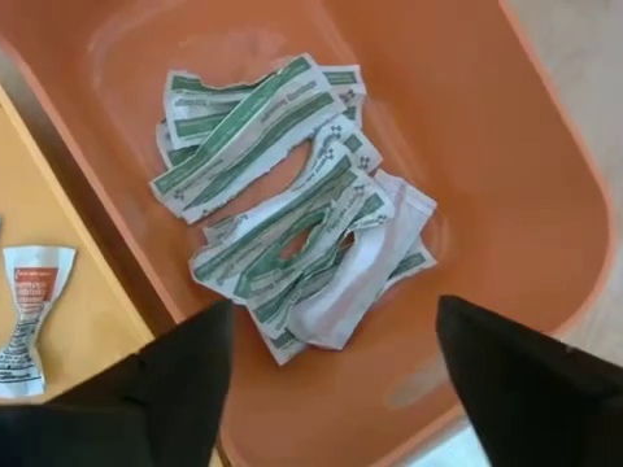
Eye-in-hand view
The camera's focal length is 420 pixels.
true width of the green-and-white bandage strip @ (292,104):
2.8 centimeters
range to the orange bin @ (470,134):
16.2 centimeters
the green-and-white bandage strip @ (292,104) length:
8.7 centimeters
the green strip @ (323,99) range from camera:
17.3 centimeters
